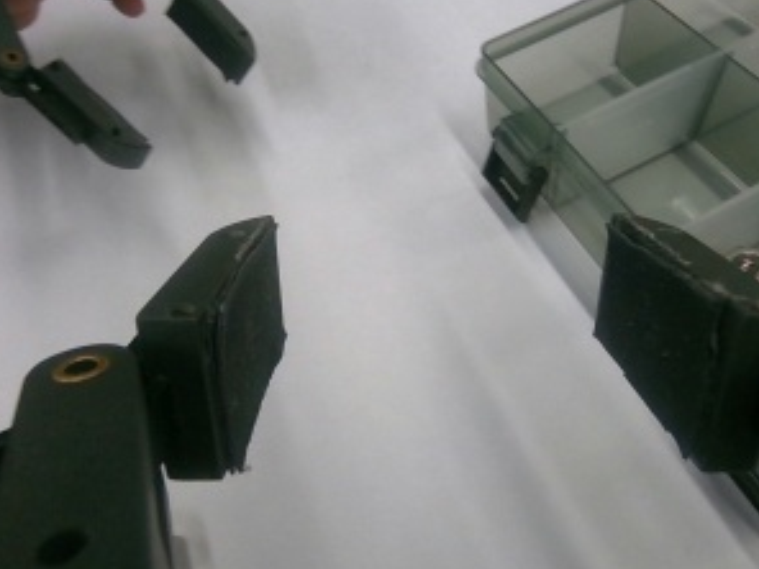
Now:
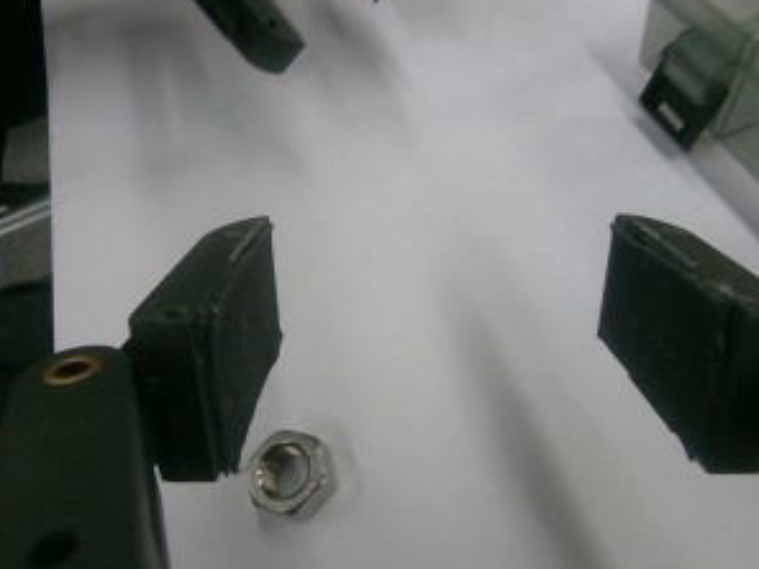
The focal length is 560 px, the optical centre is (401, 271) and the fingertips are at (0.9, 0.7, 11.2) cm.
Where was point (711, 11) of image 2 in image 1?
[525, 100]
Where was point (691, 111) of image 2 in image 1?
[520, 188]
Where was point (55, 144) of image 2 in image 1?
out of view
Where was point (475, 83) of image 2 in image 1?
[338, 156]
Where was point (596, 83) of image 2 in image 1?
[449, 153]
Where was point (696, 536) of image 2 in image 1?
out of view
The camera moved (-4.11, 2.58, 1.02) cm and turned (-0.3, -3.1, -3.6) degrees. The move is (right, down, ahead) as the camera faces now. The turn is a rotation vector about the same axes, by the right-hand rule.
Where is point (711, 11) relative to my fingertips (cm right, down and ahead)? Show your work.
Match in image 1: (525, 100)
Lens distortion: small
Corrected for the turn = (525, 100) rotated by (0.3, 3.1, 3.6) degrees = (568, 104)
Disparity in x = 568 - 711 = -143 px
Pixels from centre = 568 - 401 = 167 px
Depth = (focal length * move right - pixels from centre * move ahead) / disparity = (560 * (-4.11) - 167 * 1.02) / (-143) = (-2301.6 - 170.34) / (-143) = -2471.94 / (-143) = 17.3 cm
Right of the camera = (x - centre x) * depth / focal length = (711 - 401) * 17.3 / 560 = 9.6 cm
Down from the camera = (y - centre y) * depth / focal length = (11 - 271) * 17.3 / 560 = -8.0 cm
Offset = (right, down, depth) - fingertips = (9.6, -8.0, 17.3) - (0.9, 0.7, 11.2) = (8.7, -8.7, 6.1) cm
Is that point where the fingertips would close? no
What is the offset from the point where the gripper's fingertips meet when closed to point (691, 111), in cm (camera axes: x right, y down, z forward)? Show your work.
Match in image 1: (520, 188)
Lens distortion: small
Corrected for the turn = (520, 188) rotated by (0.3, 3.1, 3.6) degrees = (557, 193)
Disparity in x = 557 - 691 = -134 px
Pixels from centre = 557 - 401 = 156 px
Depth = (focal length * move right - pixels from centre * move ahead) / disparity = (560 * (-4.11) - 156 * 1.02) / (-134) = (-2301.6 - 159.12) / (-134) = -2460.72 / (-134) = 18.4 cm
Right of the camera = (x - centre x) * depth / focal length = (691 - 401) * 18.4 / 560 = 9.5 cm
Down from the camera = (y - centre y) * depth / focal length = (111 - 271) * 18.4 / 560 = -5.3 cm
Offset = (right, down, depth) - fingertips = (9.5, -5.3, 18.4) - (0.9, 0.7, 11.2) = (8.6, -6.0, 7.2) cm
Is that point where the fingertips would close? no
